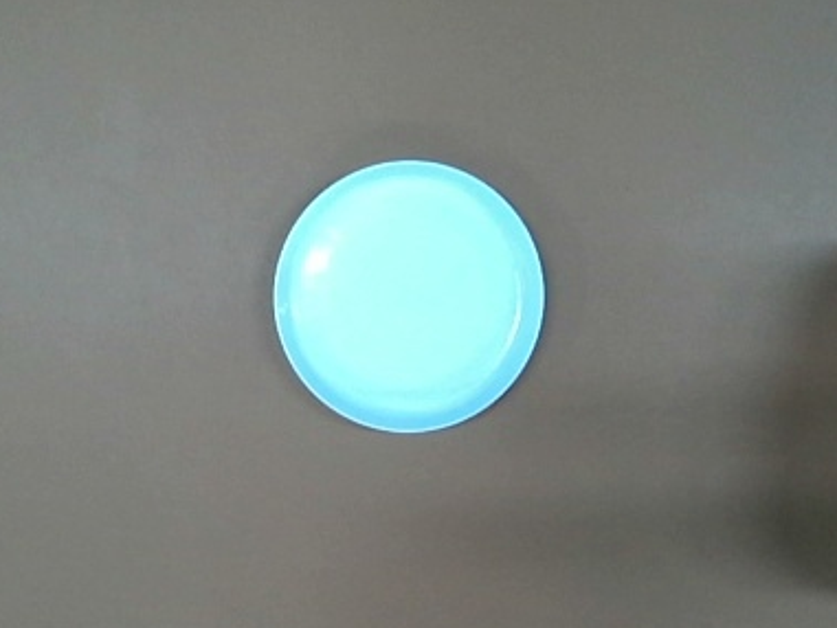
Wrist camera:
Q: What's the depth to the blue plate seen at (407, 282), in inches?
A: 23.5 inches.
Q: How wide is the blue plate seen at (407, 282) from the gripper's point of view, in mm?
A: 186 millimeters.
